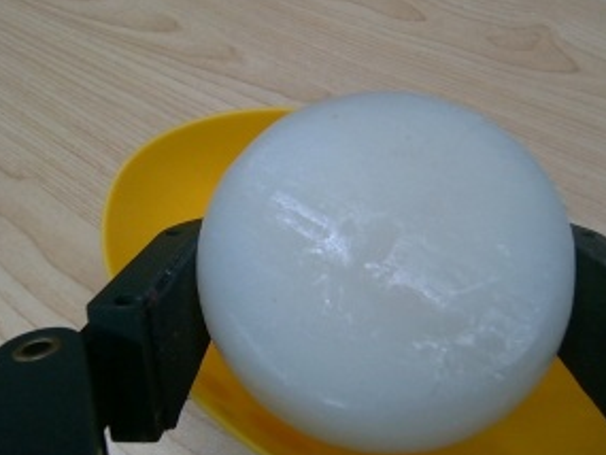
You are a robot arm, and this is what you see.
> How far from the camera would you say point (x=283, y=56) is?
0.202 meters
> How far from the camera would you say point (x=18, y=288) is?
0.172 meters
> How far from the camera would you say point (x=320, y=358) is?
0.067 meters
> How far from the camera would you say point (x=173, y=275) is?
0.076 meters
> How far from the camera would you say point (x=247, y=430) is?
0.082 meters
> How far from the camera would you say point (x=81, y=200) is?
0.184 meters
